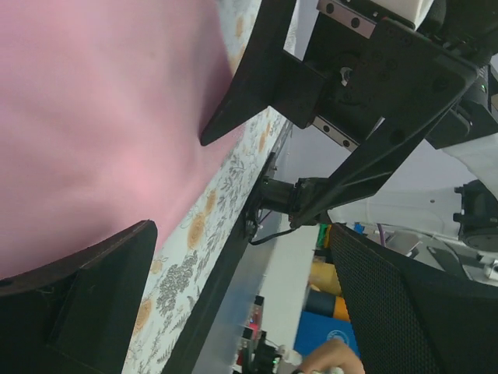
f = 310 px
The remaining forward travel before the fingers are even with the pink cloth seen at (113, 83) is 0.047 m.
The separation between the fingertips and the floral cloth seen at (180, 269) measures 0.196 m.
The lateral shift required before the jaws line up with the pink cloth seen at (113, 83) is 0.060 m to the left.
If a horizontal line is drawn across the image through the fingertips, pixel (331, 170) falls above it.
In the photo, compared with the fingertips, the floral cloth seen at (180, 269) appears lower.
